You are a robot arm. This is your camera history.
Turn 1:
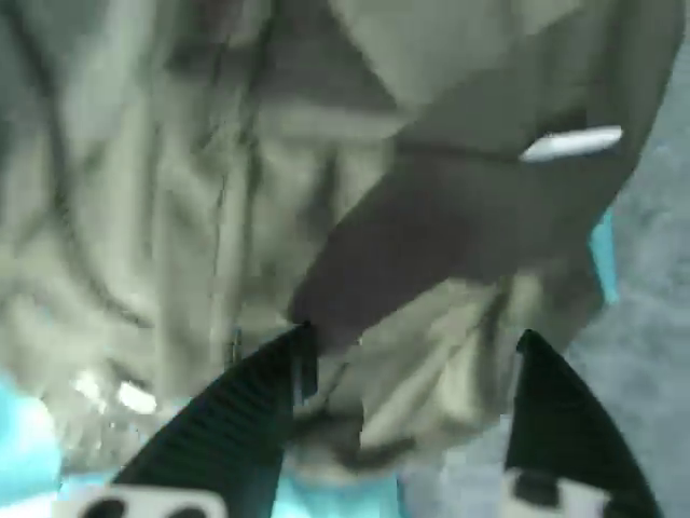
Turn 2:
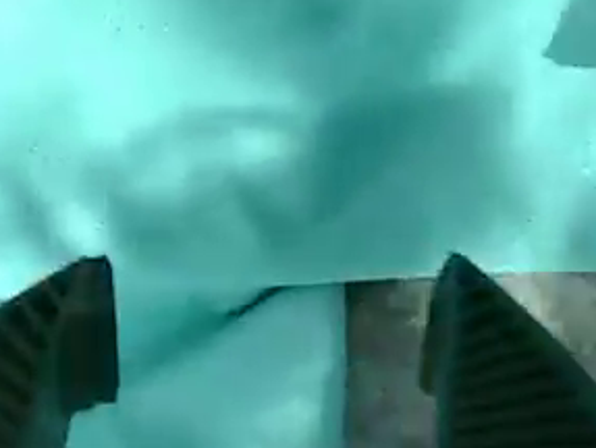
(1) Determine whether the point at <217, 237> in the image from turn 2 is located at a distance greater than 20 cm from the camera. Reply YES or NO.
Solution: NO
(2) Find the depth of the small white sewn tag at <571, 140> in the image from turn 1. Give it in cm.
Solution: 12.4
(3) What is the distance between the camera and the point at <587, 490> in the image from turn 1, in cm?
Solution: 7.5
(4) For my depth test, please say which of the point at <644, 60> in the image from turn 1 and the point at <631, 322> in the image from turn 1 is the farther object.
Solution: point at <631, 322> in the image from turn 1
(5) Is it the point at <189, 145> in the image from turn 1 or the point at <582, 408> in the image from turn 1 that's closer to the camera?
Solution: point at <582, 408> in the image from turn 1
